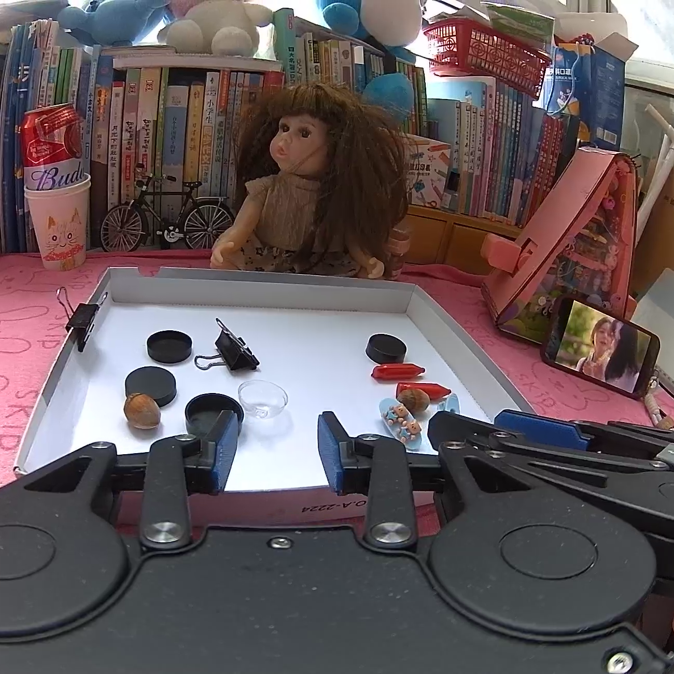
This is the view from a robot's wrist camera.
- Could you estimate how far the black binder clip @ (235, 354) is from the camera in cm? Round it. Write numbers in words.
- Twenty-seven centimetres
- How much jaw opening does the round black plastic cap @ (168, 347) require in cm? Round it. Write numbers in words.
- Three centimetres
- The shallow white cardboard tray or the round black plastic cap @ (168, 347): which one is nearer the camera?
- The round black plastic cap
